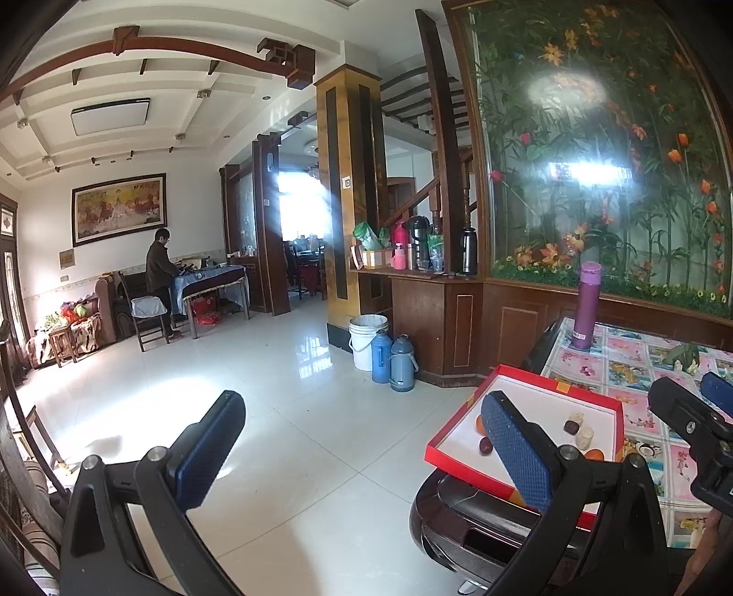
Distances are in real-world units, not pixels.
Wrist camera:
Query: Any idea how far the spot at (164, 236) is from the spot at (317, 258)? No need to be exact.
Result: approx. 8 feet
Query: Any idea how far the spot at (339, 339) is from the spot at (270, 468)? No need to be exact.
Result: approx. 5 feet
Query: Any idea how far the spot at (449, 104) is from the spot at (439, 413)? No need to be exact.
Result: approx. 7 feet
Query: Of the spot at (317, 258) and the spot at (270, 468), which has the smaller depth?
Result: the spot at (270, 468)
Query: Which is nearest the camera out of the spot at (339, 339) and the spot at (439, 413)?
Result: the spot at (439, 413)
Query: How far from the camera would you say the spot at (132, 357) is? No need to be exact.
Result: approx. 8 feet
